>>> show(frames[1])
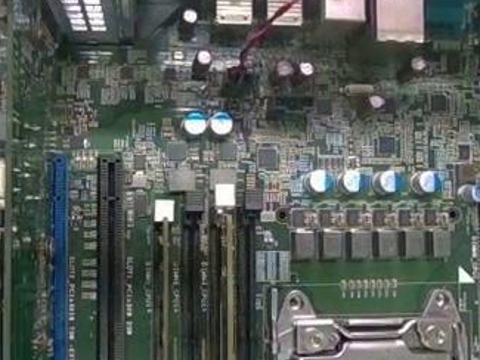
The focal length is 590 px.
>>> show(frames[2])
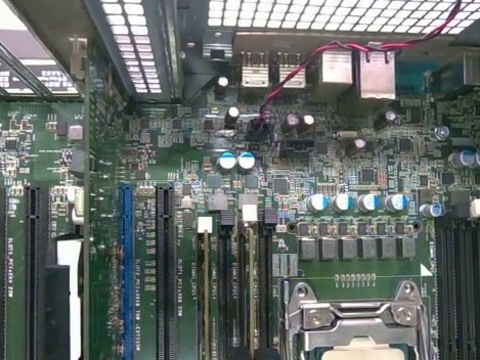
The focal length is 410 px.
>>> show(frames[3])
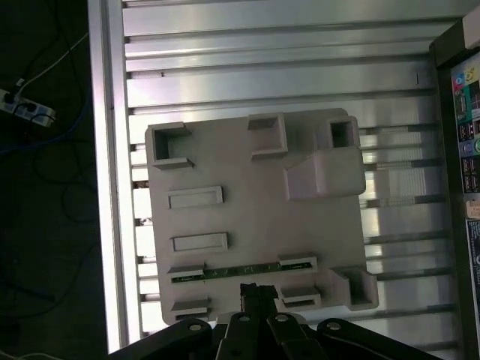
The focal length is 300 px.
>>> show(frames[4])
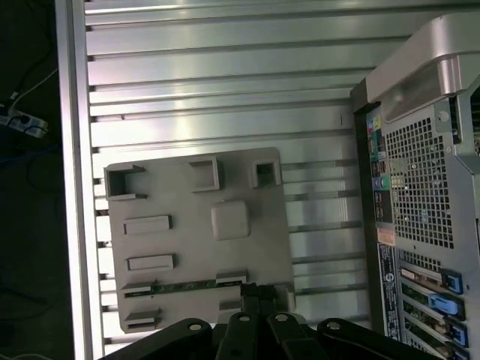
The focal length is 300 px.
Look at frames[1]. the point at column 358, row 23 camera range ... 7.9 inches
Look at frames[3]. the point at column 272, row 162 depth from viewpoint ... 12.3 inches
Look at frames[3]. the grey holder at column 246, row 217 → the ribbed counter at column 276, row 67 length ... 6.6 inches
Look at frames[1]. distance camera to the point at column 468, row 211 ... 9.1 inches
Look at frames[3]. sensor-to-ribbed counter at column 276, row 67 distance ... 12.8 inches
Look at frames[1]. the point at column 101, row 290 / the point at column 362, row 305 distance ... 3.8 inches
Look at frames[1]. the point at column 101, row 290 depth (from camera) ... 8.1 inches
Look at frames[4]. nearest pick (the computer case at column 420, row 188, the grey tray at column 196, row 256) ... The computer case
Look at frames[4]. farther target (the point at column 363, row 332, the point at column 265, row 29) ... The point at column 265, row 29
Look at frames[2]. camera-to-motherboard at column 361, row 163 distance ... 8.4 inches
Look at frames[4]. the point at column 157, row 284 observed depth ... 14.2 inches
